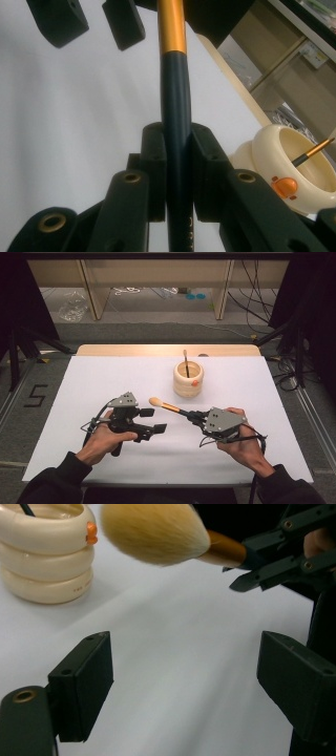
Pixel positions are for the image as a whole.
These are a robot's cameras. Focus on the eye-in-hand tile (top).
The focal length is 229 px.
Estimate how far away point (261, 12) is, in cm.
159.5
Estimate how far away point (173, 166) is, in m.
0.086
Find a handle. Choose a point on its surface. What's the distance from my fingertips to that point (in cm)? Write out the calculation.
Where the fingertips would meet: at (171, 139), depth ≈ 11.2 cm
Handle: at (174, 105), depth ≈ 8.7 cm
Ahead = object depth - fingertip depth = 8.7 - 11.2 = -2.5 cm
Right of the fingertips ≈ -0.1 cm
Down from the fingertips ≈ -1.4 cm
Distance = sqrt(ahead^2 + right^2 + down^2) = sqrt((-2.5)^2 + (-0.1)^2 + (-1.4)^2) = 2.9 cm
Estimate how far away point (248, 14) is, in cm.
167.5
